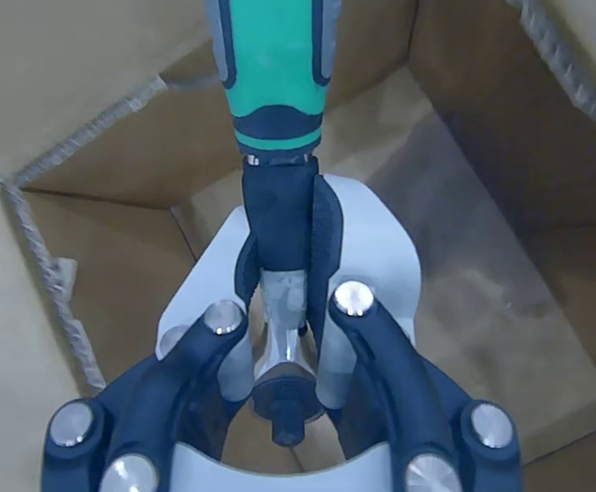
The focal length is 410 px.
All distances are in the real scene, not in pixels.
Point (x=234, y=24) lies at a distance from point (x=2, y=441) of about 0.19 m.
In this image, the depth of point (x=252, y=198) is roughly 0.10 m.
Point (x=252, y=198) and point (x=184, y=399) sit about 0.05 m from each other.
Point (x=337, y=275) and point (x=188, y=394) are 0.04 m apart.
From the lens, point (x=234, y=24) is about 0.08 m away.
